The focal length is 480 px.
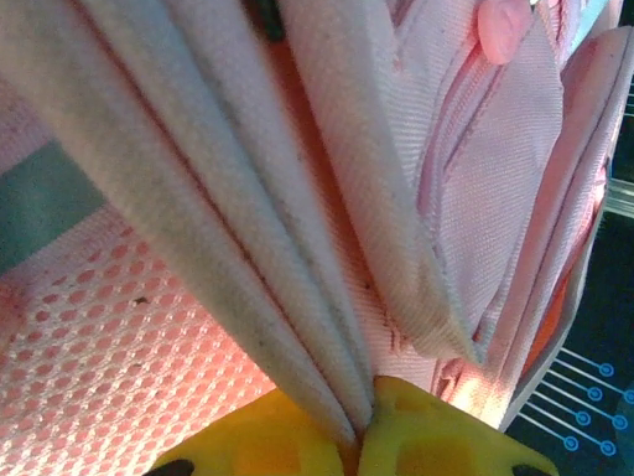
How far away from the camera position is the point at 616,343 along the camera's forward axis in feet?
2.129

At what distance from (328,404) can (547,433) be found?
69.2 centimetres

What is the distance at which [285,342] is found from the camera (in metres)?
0.067

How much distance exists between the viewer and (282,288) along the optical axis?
6.7 centimetres

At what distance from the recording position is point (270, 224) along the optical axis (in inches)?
2.56

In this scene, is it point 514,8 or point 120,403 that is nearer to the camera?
point 120,403

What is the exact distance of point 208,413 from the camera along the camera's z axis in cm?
8.7

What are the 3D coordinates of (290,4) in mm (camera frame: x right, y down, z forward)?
(-4, -31, 64)

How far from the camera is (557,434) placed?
24.88 inches

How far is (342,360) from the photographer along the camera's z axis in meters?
0.072

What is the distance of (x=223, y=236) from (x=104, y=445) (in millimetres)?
43

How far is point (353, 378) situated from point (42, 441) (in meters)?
0.046

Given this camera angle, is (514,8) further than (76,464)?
Yes

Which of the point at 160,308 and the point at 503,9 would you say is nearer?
the point at 160,308

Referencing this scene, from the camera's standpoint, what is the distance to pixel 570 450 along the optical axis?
617 mm

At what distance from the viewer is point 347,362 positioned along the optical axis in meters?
0.073

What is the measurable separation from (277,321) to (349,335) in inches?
0.54

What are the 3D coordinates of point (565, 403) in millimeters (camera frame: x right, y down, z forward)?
(343, 228, 645)

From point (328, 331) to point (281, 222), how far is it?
17 millimetres

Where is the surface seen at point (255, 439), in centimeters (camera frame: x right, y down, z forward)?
(-0.9, 2.9, 7.0)

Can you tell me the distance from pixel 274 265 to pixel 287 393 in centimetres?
1.9
